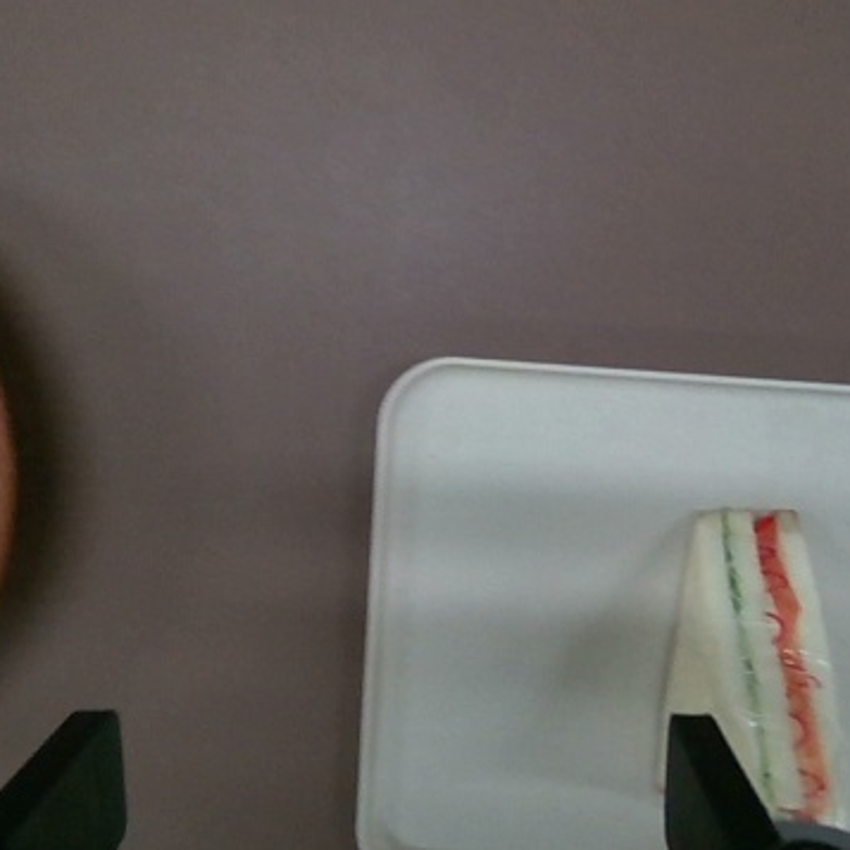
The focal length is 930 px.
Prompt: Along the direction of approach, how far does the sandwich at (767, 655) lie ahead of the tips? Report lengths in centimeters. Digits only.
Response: 21.3

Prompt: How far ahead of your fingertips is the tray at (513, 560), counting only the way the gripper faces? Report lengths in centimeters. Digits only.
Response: 27.2

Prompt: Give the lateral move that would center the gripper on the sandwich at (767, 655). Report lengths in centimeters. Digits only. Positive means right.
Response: +13.8

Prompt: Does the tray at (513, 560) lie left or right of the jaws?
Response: right

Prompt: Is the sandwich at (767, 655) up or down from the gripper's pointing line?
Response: down

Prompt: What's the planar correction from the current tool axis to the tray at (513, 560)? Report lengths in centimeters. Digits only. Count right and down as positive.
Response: (+3.4, +5.6)

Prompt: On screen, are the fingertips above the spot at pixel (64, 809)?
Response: yes

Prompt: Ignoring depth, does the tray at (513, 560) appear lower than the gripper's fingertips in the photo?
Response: no

